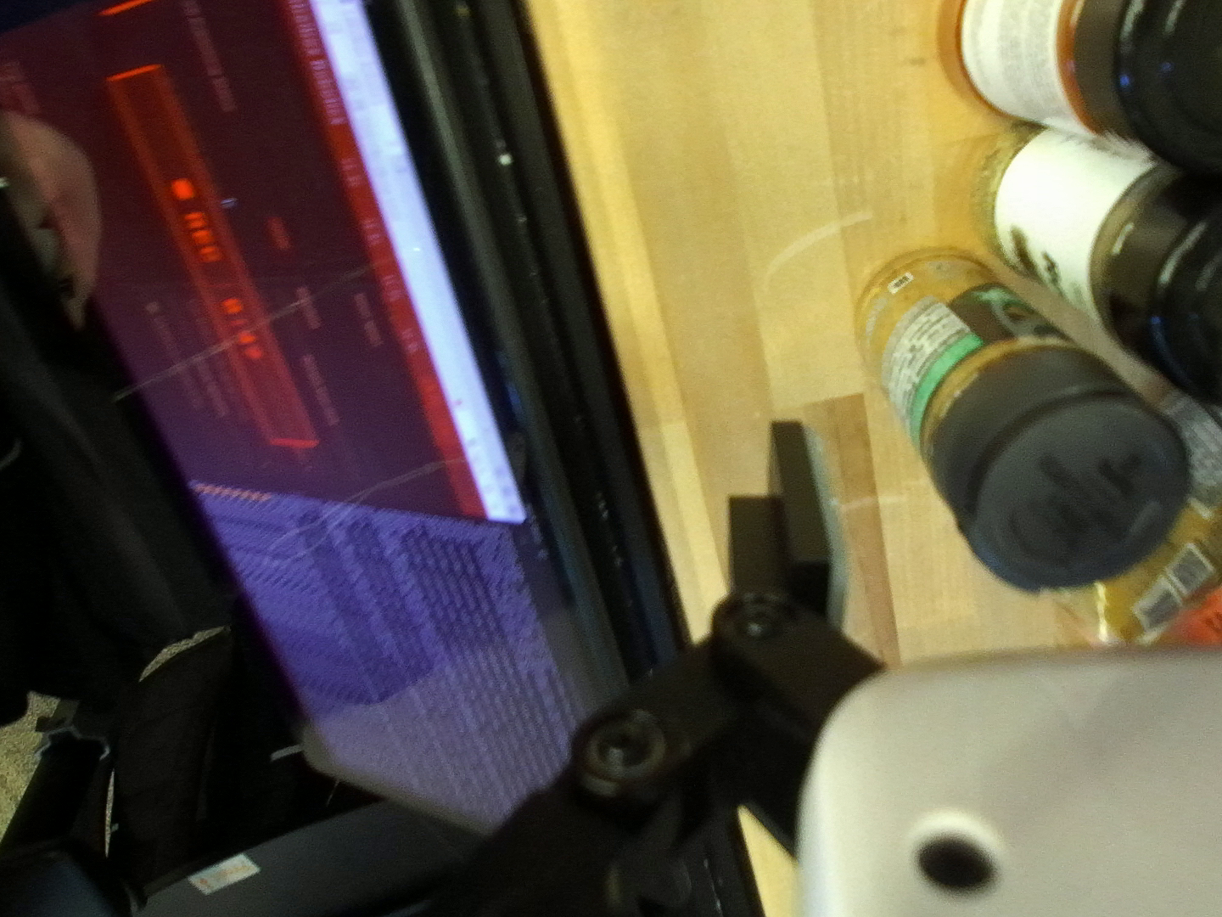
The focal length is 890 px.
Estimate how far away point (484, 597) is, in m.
0.305
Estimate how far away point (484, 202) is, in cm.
23.7
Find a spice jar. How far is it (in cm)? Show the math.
Pixel: (1054, 453)
Endpoints: (942, 494), (1076, 344)
Size in the image = √((1076 − 942)² + (494 − 344)²) = 201 px
Real size ≈ 4.0 cm
Depth = focal length × real size / size in the image = 890 × 4.0 / 201 = 17.7 cm
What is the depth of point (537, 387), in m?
0.258
